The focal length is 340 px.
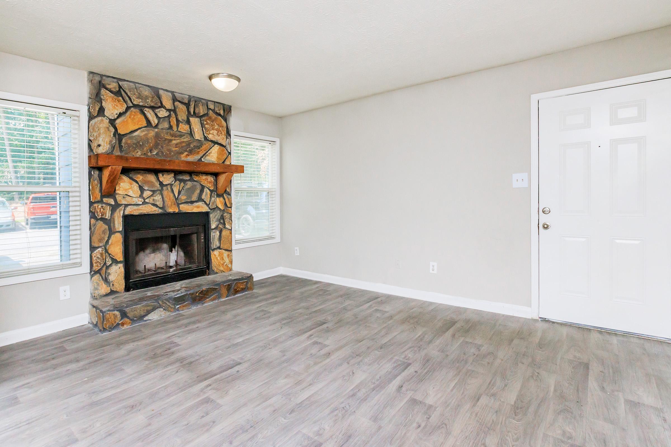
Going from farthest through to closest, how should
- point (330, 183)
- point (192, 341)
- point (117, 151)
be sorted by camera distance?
point (330, 183), point (117, 151), point (192, 341)

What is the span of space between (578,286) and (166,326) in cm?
375

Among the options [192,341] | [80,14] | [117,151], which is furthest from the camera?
[117,151]

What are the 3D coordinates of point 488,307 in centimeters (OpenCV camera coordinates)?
(156, 86, 346)

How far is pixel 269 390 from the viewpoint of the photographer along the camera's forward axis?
6.89 ft

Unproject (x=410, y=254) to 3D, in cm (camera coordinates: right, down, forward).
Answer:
(88, 37, 401)

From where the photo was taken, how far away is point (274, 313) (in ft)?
11.5

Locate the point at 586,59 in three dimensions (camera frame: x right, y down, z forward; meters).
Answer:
(2.15, -1.41, 2.91)

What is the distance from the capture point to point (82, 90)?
10.7 ft

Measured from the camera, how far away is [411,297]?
13.1 ft

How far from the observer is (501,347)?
8.63ft

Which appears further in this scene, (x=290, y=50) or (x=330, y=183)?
(x=330, y=183)

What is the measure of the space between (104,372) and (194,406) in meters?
0.88

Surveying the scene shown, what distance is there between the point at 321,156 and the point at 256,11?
2600 millimetres

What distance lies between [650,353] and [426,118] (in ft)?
9.22

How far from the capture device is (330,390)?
6.87 ft

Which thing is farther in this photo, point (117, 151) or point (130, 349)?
point (117, 151)

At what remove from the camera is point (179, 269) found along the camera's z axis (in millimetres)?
4094

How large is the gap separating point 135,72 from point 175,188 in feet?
4.10

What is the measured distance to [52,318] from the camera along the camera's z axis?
10.2 feet

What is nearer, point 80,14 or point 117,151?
point 80,14

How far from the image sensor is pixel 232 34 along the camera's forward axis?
2602 millimetres

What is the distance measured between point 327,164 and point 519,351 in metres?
3.22
